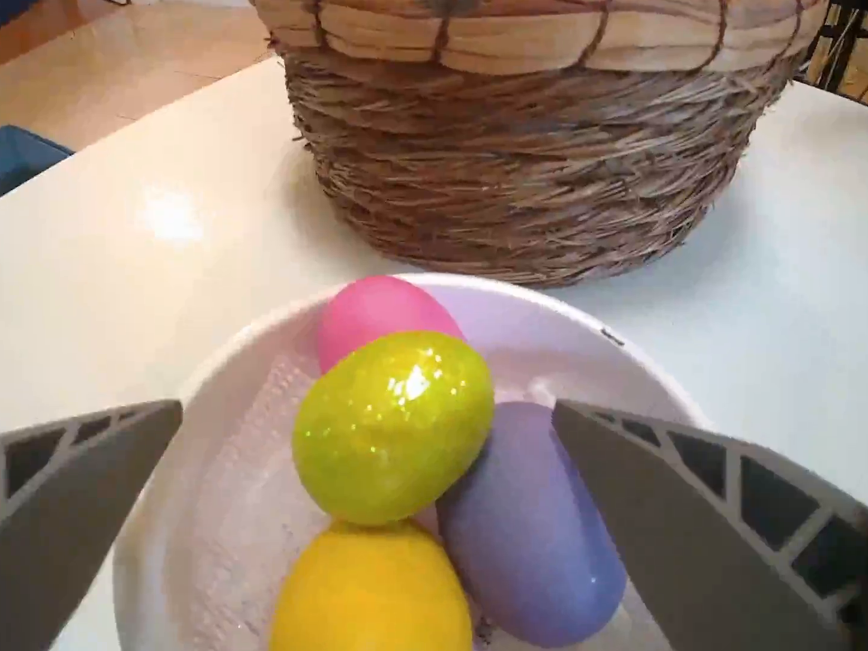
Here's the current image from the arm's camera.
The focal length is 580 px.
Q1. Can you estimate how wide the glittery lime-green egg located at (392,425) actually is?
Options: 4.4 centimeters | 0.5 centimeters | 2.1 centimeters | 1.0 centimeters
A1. 4.4 centimeters

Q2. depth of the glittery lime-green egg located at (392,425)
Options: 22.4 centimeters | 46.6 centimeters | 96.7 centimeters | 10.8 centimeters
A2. 10.8 centimeters

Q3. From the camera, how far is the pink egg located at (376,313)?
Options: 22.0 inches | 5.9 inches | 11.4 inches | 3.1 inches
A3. 5.9 inches

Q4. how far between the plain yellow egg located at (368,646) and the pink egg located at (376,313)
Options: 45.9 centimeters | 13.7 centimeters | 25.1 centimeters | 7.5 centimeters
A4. 7.5 centimeters

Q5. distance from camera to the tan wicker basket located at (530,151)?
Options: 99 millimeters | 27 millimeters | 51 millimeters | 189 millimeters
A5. 189 millimeters

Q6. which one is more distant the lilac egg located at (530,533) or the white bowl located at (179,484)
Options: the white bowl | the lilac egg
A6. the white bowl

